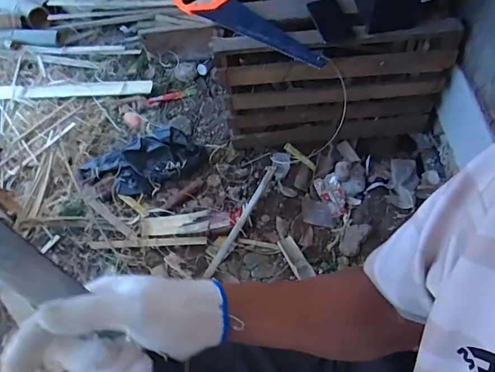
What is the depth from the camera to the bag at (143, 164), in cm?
121.3
